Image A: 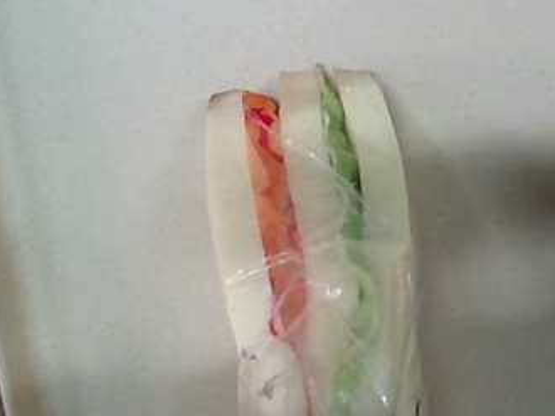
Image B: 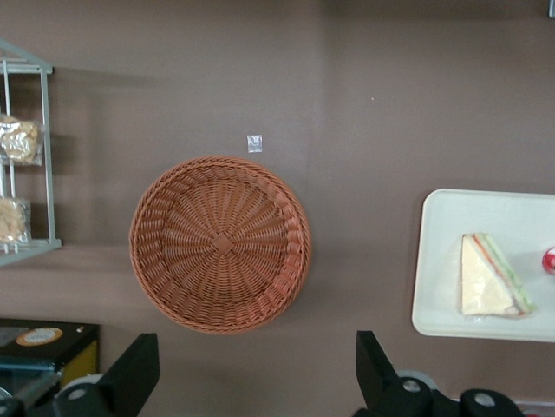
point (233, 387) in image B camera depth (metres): 0.624
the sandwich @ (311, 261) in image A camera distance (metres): 0.148
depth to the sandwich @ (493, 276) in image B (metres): 0.593
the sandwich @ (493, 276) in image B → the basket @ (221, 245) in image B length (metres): 0.485
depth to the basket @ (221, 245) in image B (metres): 0.587
